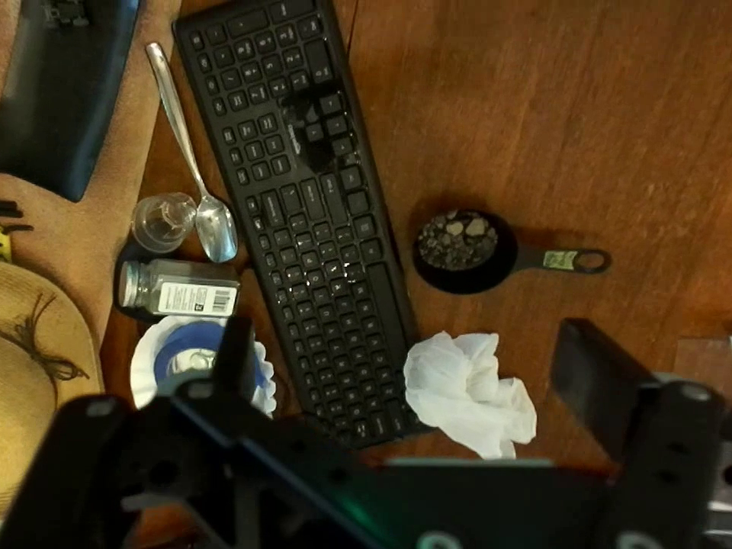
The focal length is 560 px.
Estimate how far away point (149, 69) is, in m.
0.517
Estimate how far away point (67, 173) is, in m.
0.529
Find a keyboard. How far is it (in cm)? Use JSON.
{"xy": [303, 221], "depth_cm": 52.7}
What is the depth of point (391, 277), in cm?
54.1
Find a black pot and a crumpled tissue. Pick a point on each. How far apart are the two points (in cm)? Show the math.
Black pot: pixel (499, 258), depth ≈ 52.3 cm
Crumpled tissue: pixel (472, 392), depth ≈ 55.6 cm
Gap across the image ≈ 13.3 cm
Depth gap = 55.6 - 52.3 = 3.3 cm
Distance = sqrt(gap across the image^2 + depth gap^2) = sqrt(13.3^2 + 3.3^2) = 13.7 cm
